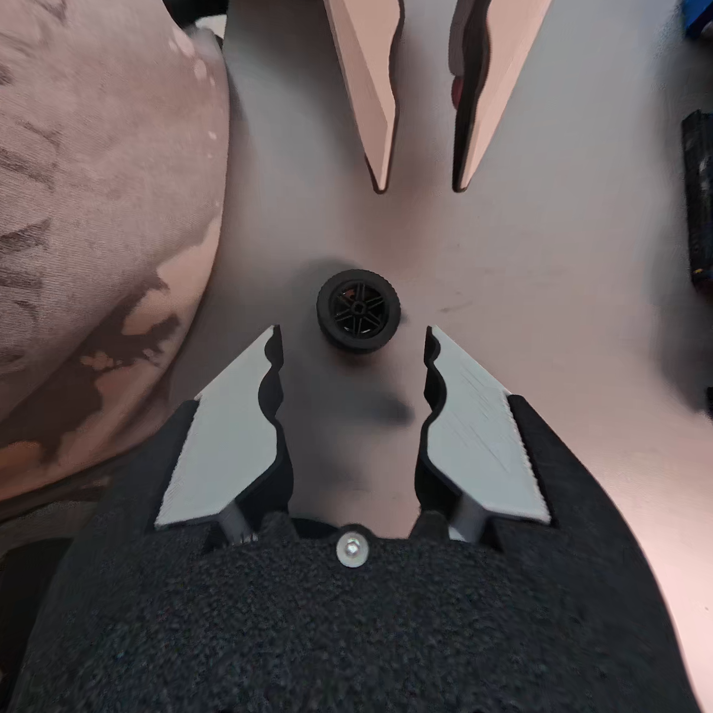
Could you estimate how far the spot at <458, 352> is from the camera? In camera coordinates, the spot at <458, 352> has a depth of 4.4 in.
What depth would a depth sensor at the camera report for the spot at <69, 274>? The distance from the camera to the spot at <69, 274> is 4.4 in.
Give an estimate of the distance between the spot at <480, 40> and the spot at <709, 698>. A string stretched from the spot at <480, 40> to the spot at <709, 698> would measure 11.8 in.
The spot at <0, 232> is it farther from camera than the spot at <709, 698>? No
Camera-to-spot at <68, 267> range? From the viewpoint of this photo, the spot at <68, 267> is 4.4 in away.
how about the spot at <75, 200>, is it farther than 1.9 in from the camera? Yes
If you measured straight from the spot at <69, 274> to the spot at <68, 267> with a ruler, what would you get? Between the spot at <69, 274> and the spot at <68, 267>, the distance is 0.1 in.
